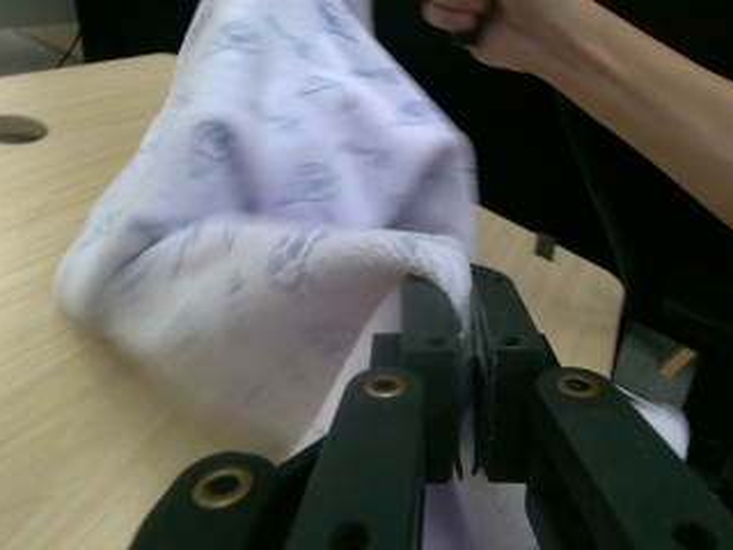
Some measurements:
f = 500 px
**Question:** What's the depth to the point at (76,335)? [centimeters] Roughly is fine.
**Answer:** 29 cm

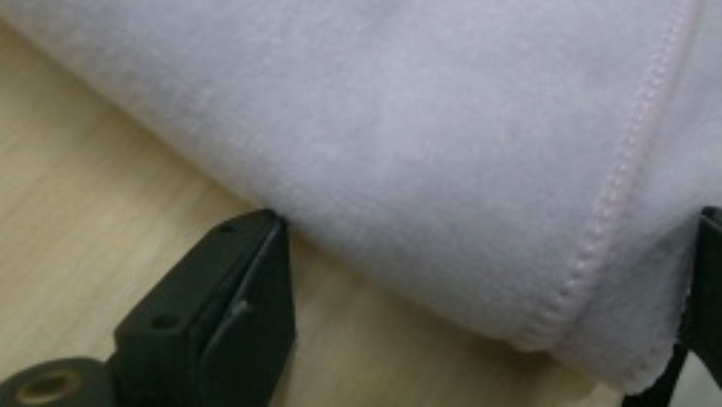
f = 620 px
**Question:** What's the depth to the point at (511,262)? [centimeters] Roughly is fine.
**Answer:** 9 cm

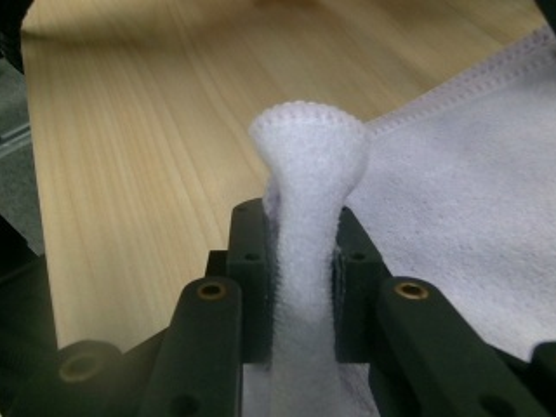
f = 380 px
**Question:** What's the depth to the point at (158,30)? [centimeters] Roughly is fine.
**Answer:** 19 cm

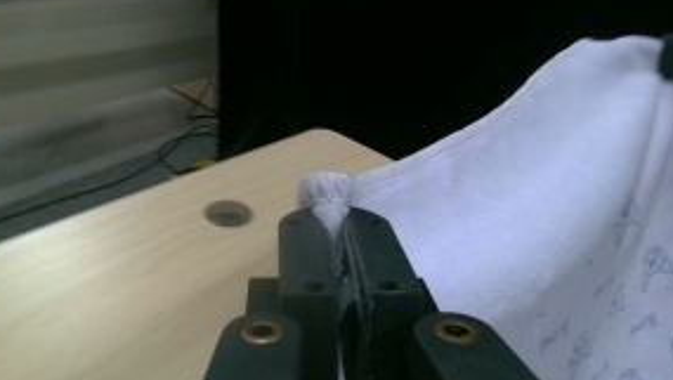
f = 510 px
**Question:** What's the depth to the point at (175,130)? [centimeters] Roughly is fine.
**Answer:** 202 cm

